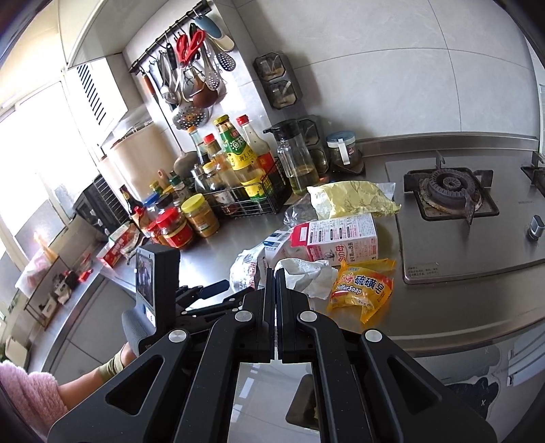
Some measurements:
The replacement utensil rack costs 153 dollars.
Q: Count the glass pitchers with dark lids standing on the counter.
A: There is one glass pitcher with a dark lid.
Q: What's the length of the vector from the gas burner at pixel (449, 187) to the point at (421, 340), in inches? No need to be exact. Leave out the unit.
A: 13
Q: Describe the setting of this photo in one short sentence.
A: It is a kitchen with a cooktop and a cluttered counter.
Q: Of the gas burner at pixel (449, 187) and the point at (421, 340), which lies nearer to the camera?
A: point at (421, 340)
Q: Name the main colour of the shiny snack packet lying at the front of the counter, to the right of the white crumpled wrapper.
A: Orange-yellow
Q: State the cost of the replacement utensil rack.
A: 153 dollars
